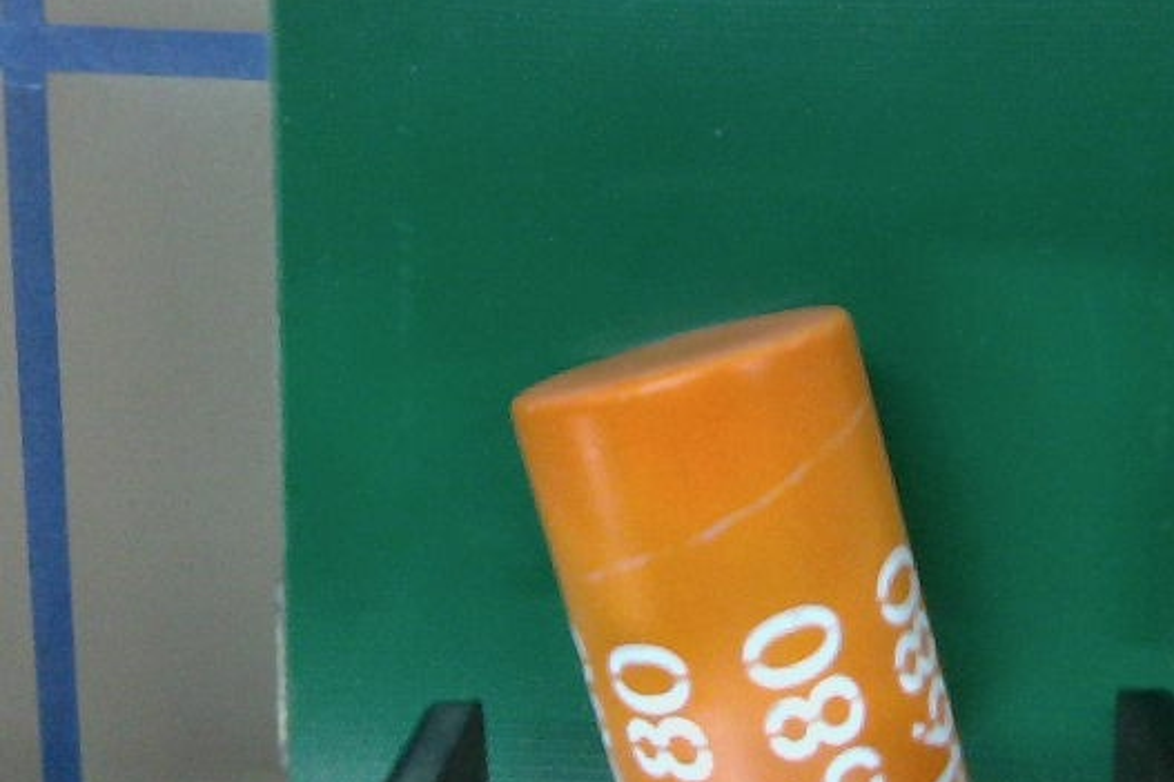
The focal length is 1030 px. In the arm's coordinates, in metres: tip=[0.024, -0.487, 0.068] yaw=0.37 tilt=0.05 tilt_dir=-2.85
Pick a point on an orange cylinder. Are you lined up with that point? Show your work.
Orange cylinder: at (709, 475)
Spot straight below the gripper: (795, 728)
Offset right in the picture ≈ -0.010 m
Offset up in the picture ≈ 0.048 m
Picture right, in the arm's axes = (cos(yaw), sin(yaw)) = (cos(0.37), sin(0.37)) = (0.932, 0.362)
Picture up, in the arm's axes = (-sin(yaw), cos(yaw)) = (-0.362, 0.932)
Move = offset right × picture right + offset up × picture up = -0.010 × (0.932, 0.362) + 0.048 × (-0.362, 0.932) = (-0.027, 0.041) m
Goal = tip + move = (0.024, -0.487) + (-0.027, 0.041) = (-0.003, -0.446) m
Distance to move = √((-0.027)² + 0.041²) = 0.049 m
Lined up (within 0.02 m)? 0.049 ≥ 0.02, so no
